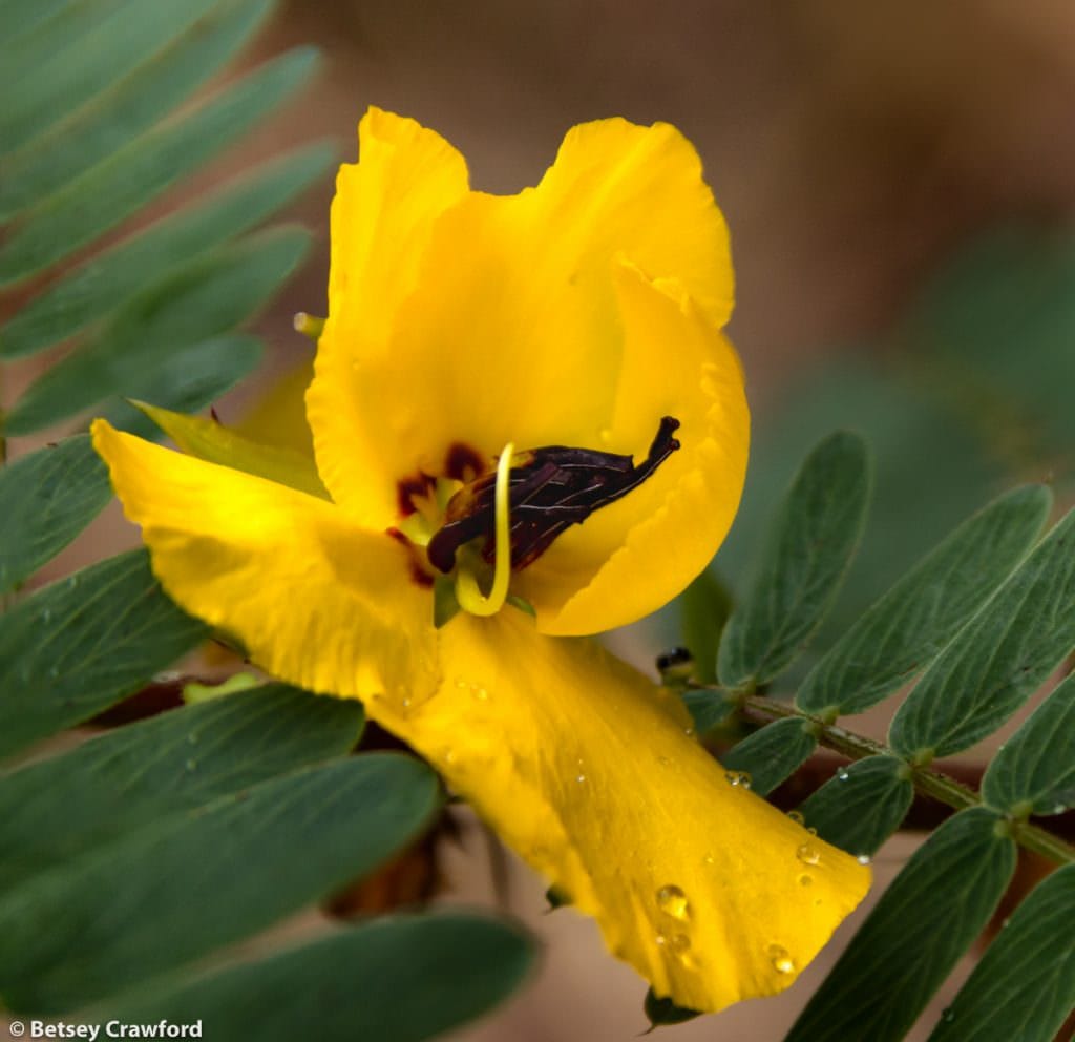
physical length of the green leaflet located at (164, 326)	0.014 m
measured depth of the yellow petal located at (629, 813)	0.068 m
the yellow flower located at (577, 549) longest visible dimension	0.032 m
